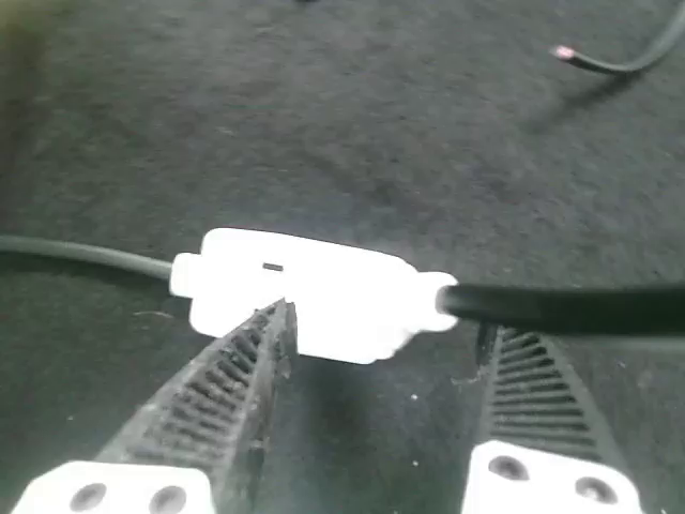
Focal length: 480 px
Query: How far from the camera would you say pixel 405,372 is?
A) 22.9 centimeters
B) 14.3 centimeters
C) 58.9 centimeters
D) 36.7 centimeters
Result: B
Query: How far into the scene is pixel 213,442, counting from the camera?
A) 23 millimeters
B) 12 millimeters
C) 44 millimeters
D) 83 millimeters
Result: D
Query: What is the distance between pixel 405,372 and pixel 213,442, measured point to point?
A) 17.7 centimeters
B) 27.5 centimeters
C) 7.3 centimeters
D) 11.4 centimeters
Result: C
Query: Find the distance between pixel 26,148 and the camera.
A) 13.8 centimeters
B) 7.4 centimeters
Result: A
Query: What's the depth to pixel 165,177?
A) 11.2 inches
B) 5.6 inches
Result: B
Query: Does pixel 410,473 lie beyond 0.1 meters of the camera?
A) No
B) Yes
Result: B
